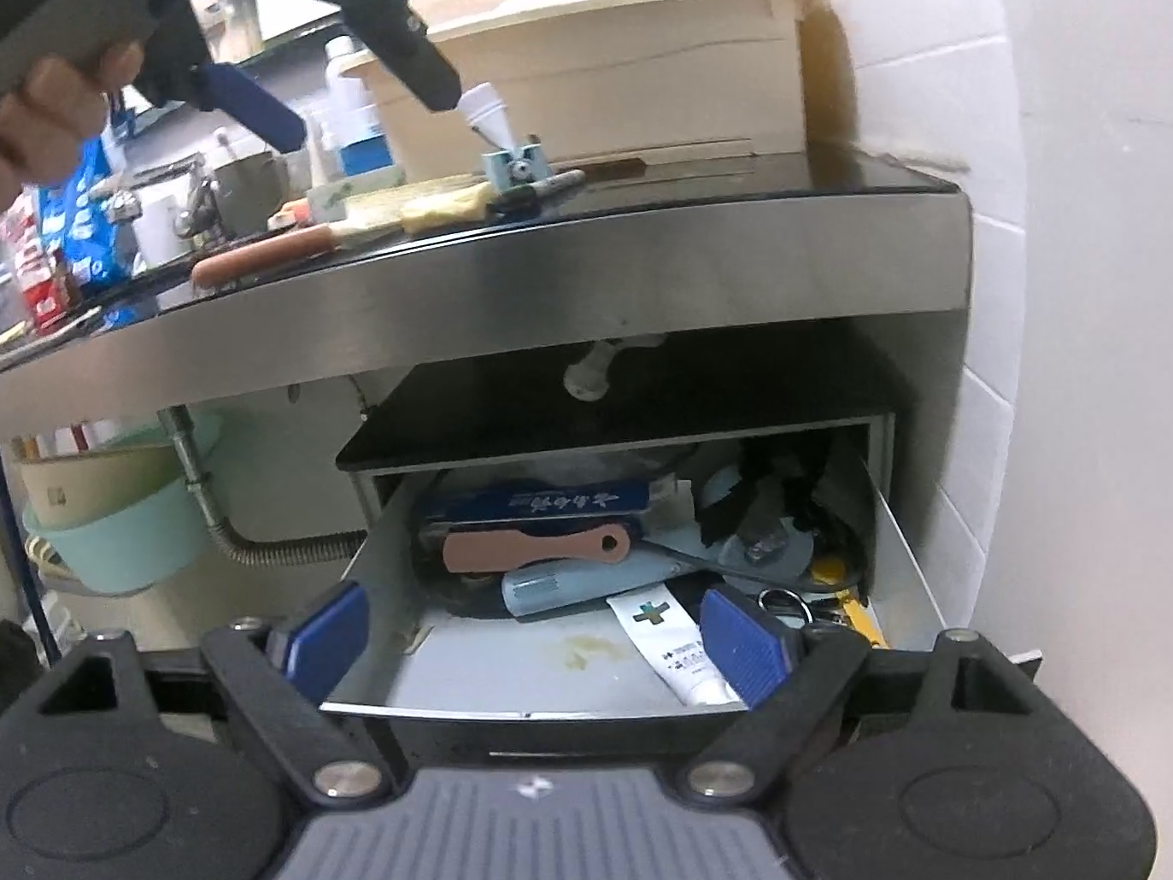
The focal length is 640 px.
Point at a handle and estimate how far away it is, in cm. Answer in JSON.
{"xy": [490, 549], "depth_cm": 54.6}
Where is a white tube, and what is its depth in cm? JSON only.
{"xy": [652, 615], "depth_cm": 48.3}
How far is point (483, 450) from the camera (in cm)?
50.8
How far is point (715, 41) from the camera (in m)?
0.440
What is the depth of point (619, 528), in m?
0.510
